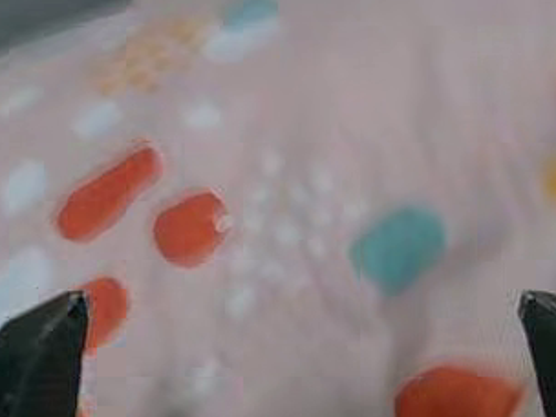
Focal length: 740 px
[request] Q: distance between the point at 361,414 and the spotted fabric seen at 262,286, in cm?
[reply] 4.6
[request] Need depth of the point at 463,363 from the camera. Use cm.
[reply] 22.8
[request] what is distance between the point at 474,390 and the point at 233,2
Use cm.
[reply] 17.7
